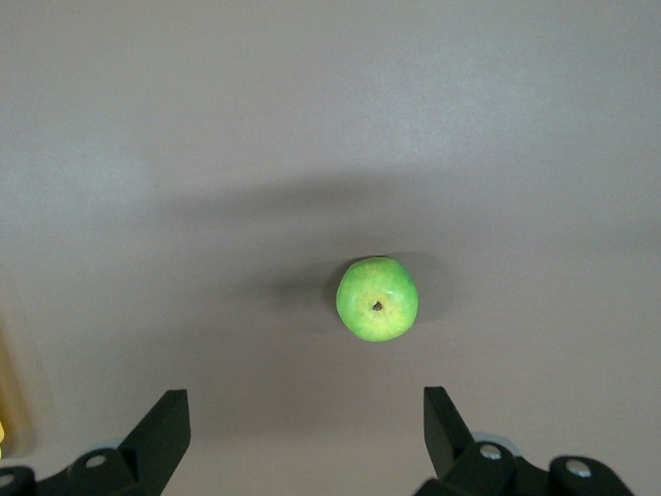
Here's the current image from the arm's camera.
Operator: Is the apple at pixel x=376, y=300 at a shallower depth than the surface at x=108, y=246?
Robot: Yep
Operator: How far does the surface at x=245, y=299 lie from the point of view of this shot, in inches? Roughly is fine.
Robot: 17in.
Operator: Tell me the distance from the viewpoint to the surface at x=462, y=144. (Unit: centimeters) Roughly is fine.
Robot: Maybe 38cm.
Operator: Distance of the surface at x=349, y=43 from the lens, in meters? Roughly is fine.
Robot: Depth: 0.37m.
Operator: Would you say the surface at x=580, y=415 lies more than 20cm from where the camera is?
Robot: Yep
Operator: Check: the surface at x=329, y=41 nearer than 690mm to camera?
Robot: Yep
